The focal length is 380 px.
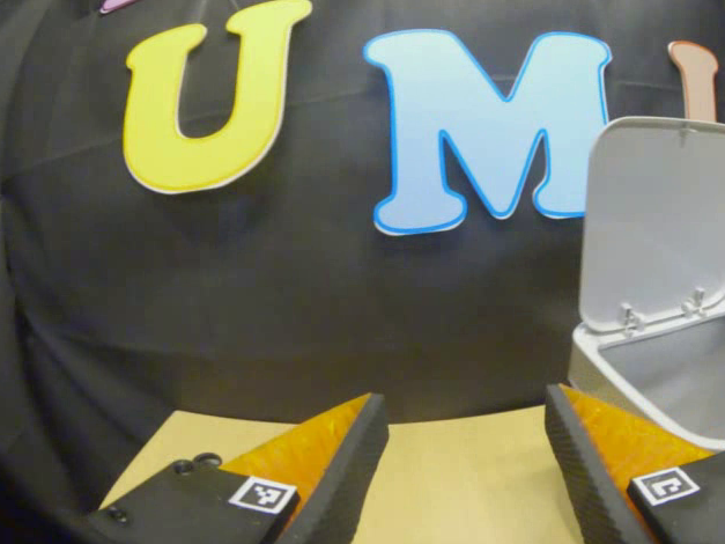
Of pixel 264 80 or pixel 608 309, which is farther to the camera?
pixel 264 80

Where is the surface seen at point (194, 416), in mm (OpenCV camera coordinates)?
(-360, 332, 651)

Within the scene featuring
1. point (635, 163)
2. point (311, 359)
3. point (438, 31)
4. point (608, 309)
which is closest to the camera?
point (635, 163)

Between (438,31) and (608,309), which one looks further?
(438,31)

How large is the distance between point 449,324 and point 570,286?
18.3 cm

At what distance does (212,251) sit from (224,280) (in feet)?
0.171

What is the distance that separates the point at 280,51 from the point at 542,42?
0.372m

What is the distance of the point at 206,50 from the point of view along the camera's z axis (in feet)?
1.501

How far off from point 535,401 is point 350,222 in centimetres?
44.4

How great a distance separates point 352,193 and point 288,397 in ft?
1.287

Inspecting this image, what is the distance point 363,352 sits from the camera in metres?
0.544

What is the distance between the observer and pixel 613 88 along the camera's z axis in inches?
14.50

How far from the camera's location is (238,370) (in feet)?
1.945

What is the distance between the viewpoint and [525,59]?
381 mm

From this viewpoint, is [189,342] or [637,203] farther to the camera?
[189,342]

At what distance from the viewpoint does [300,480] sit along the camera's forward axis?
0.291ft

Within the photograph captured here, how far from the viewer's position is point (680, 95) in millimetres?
343

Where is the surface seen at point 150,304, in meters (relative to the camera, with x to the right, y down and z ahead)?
(-0.383, 0.075, 0.582)

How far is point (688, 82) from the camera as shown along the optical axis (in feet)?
1.088

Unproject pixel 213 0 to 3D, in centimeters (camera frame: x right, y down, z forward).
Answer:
(-30.3, -48.9, 43.1)

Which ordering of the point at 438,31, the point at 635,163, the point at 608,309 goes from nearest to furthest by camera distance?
the point at 635,163
the point at 608,309
the point at 438,31

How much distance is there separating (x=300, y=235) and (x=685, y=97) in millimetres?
638

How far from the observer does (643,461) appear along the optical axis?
6.8 centimetres
